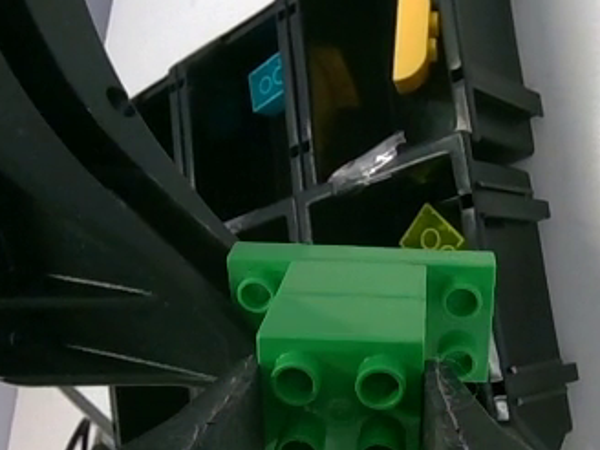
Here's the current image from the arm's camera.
Prompt: Find which of the surface at (8, 260) and the surface at (399, 341) lies farther from the camera. Reply in plain English.
Response: Of the two, the surface at (8, 260) and the surface at (399, 341), the farther is the surface at (8, 260).

Prompt: Give me the depth of the tray at (502, 125). Answer in centimeters. No need to be exact. Reply in plain English.
Response: The estimated depth of the tray at (502, 125) from the camera is 38 centimetres.

Prompt: For my depth test, please say which of the surface at (138, 30) and the studded green block at (355, 353) is the farther object. Reply in plain English.
Response: From the camera's viewpoint, the farther of the surface at (138, 30) and the studded green block at (355, 353) is the surface at (138, 30).

Prompt: Next: the surface at (68, 79) or the surface at (304, 90), which is closer to the camera? Reply in plain English.
Response: The surface at (68, 79) and the surface at (304, 90) differ in depth, and the closer of them is the surface at (68, 79).

